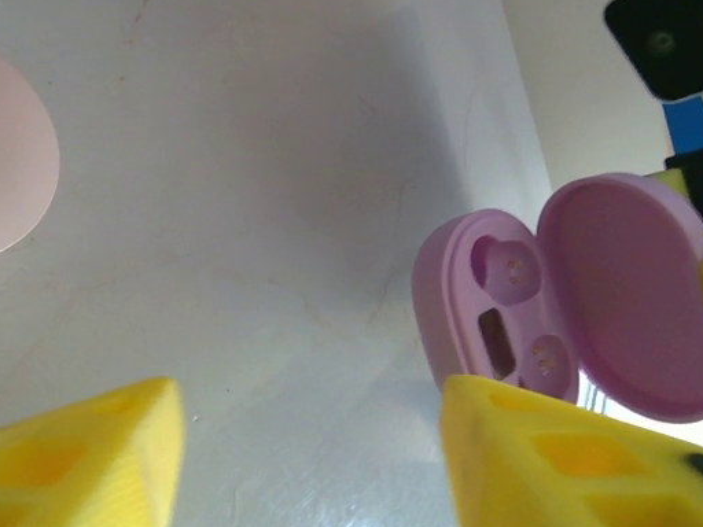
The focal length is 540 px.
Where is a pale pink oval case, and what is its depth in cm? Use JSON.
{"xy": [597, 293], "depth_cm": 13.1}
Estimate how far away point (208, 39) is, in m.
0.181
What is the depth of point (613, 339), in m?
0.127
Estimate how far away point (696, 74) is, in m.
0.172
